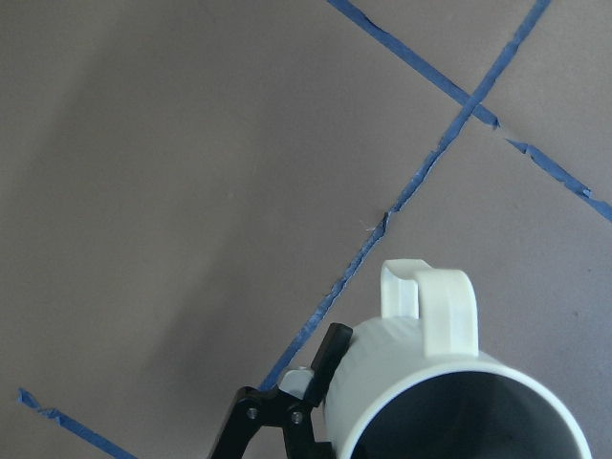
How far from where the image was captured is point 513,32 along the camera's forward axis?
348mm

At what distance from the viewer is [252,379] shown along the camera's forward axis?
14.38 inches

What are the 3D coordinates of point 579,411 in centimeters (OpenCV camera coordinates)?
(23.7, 15.6, 38.4)

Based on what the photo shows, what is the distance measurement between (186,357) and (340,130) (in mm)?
220

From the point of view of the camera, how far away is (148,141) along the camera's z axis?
34.2 cm

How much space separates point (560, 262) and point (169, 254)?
32.0 cm

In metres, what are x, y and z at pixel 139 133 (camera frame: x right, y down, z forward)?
(-0.128, -0.076, 0.341)

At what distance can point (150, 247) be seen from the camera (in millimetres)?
350

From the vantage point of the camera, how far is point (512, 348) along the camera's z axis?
1.233ft

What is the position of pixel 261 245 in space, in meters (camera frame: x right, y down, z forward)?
(-0.036, 0.011, 0.355)

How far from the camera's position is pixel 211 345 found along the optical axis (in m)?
0.361

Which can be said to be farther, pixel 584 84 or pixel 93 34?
pixel 584 84

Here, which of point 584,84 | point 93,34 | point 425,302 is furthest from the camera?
point 584,84

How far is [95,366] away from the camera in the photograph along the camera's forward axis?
357 mm

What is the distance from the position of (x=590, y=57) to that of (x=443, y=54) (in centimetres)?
12.0

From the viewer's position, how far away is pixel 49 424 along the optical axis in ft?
1.181

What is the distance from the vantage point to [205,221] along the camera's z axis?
1.151 ft

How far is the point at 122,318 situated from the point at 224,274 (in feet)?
0.289

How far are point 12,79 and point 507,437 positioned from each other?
39.4 centimetres

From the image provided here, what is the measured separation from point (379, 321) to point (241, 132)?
7.93 inches

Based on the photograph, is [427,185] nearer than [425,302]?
No

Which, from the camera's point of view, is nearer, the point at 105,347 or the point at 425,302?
the point at 425,302

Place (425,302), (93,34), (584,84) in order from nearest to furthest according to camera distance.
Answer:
1. (425,302)
2. (93,34)
3. (584,84)
